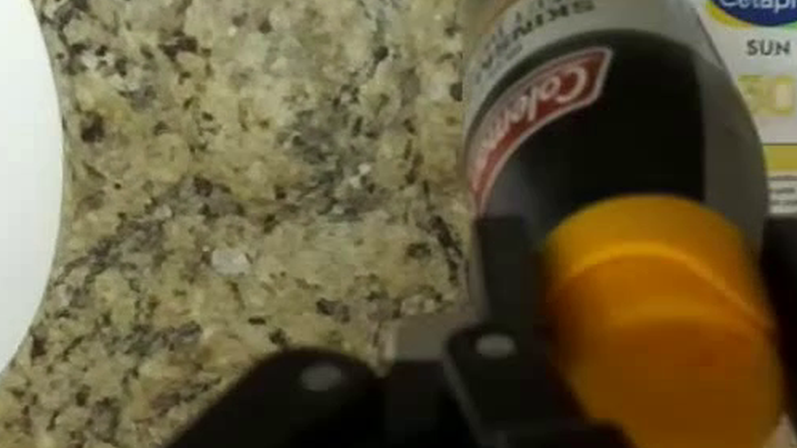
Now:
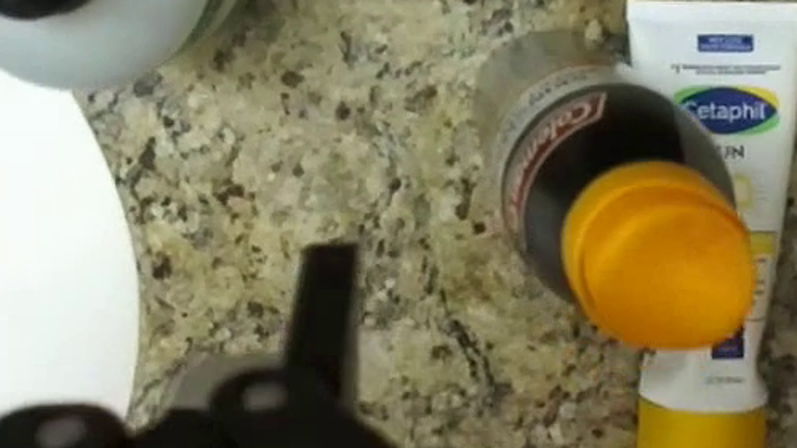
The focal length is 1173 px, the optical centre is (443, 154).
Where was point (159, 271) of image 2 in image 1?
[89, 132]
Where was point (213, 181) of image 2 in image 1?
[160, 31]
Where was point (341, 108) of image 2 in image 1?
out of view
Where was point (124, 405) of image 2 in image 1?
[42, 282]
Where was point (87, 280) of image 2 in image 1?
[2, 135]
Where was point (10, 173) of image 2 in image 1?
out of view
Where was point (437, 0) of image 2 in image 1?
out of view
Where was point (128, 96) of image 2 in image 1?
out of view
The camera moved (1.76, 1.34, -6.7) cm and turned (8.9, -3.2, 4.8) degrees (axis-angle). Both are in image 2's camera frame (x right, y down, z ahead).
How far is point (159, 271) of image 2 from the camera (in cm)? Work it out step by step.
Match in image 1: (89, 132)
Lens distortion: small
Corrected for the turn = (89, 132) rotated by (-8.9, 3.2, -4.8) degrees = (163, 341)
Shift in y = 341 − 271 = 70 px
Pixels from centre = 341 − 154 = 187 px
Depth = (focal length × move down − pixels from centre × move ahead) ÷ shift = (1173 × 1.34 − 187 × (-6.7)) ÷ 70 = (1571.82 − (-1252.9)) ÷ 70 = 2824.72 ÷ 70 = 40.4 cm
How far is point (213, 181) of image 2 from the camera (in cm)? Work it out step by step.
Match in image 1: (160, 31)
Lens distortion: small
Corrected for the turn = (160, 31) rotated by (-8.9, 3.2, -4.8) degrees = (228, 235)
Shift in y = 235 − 181 = 54 px
Pixels from centre = 235 − 154 = 81 px
Depth = (focal length × move down − pixels from centre × move ahead) ÷ shift = (1173 × 1.34 − 81 × (-6.7)) ÷ 54 = (1571.82 − (-542.7)) ÷ 54 = 2114.52 ÷ 54 = 39.2 cm
